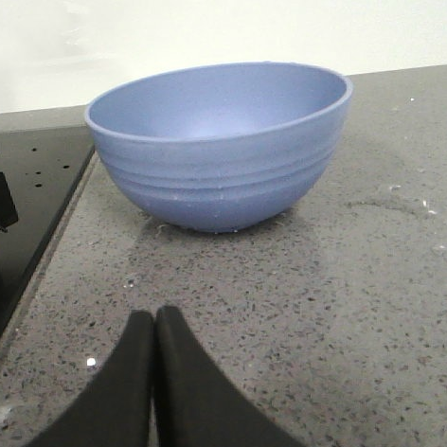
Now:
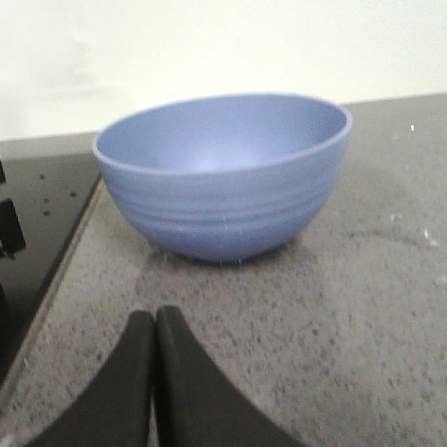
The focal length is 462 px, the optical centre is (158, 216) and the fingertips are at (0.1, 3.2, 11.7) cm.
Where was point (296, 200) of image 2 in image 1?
[294, 168]
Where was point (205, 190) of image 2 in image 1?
[200, 158]
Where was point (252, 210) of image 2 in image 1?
[248, 178]
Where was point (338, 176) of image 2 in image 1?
[336, 146]
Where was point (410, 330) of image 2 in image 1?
[407, 298]
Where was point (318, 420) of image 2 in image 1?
[313, 384]
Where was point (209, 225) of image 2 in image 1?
[204, 194]
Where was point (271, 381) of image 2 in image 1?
[265, 347]
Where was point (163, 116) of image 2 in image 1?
[158, 86]
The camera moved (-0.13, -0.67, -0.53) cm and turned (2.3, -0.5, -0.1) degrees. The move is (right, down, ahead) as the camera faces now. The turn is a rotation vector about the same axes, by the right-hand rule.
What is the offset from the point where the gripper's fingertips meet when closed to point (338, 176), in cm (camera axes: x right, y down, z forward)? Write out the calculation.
In image 1: (336, 146)
Lens distortion: small, but the shift is too small to rely on once the turn is undone
Estimated depth ≈ 25.2 cm
Right of the camera = (x − centre x) × depth / focal length = (338 − 158) × 25.2 / 462 = 9.8 cm
Down from the camera = (y − centre y) × depth / focal length = (176 − 216) × 25.2 / 462 = -2.2 cm
Offset = (right, down, depth) − fingertips = (9.8, -2.2, 25.2) − (0.1, 3.2, 11.7) = (9.7, -5.4, 13.5) cm
If I closed now, would that point be between the fingertips? no
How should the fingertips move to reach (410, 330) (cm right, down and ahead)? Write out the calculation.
In image 1: (407, 298)
Lens distortion: small
Corrected for the turn = (407, 298) rotated by (-2.3, 0.5, 0.1) degrees = (414, 318)
Shift in y = 318 − 330 = -12 px
Pixels from centre = 318 − 216 = 102 px
Depth = (focal length × move down − pixels from centre × move ahead) / shift = (462 × (-0.67) − 102 × (-0.53)) / (-12) = (-309.54 − (-54.06)) / (-12) = -255.48 / (-12) = 21.3 cm
Right of the camera = (x − centre x) × depth / focal length = (410 − 158) × 21.3 / 462 = 11.6 cm
Down from the camera = (y − centre y) × depth / focal length = (330 − 216) × 21.3 / 462 = 5.3 cm
Offset = (right, down, depth) − fingertips = (11.6, 5.3, 21.3) − (0.1, 3.2, 11.7) = (11.5, 2.1, 9.6) cm
If I closed now, would that point be between the fingertips? no
